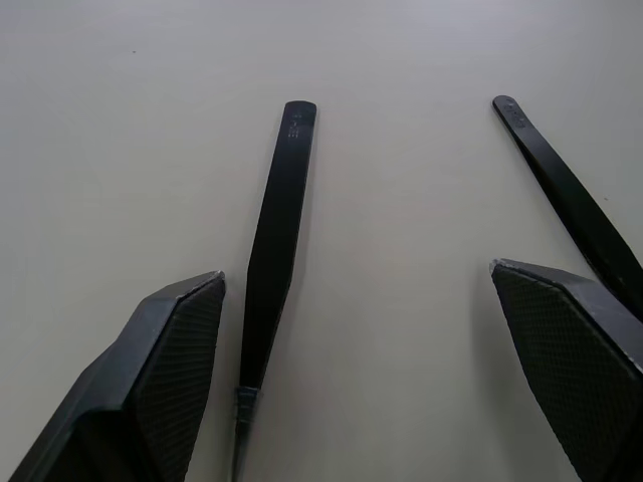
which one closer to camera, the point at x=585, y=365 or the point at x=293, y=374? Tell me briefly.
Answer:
I'd say the point at x=585, y=365.
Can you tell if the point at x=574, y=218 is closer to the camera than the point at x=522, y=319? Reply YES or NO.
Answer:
NO.
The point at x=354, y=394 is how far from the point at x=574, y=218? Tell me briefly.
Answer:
Roughly 0.08 meters in a straight line.
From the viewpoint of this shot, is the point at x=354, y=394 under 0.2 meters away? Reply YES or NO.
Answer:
YES.
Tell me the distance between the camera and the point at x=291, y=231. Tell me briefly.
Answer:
Close to 0.11 meters.
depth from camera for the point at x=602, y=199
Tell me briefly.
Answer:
I'd say 0.12 meters.
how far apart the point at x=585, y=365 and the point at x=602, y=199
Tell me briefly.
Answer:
I'd say 0.08 meters.
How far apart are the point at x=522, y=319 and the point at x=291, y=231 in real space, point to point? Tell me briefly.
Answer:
My estimate is 0.06 meters.
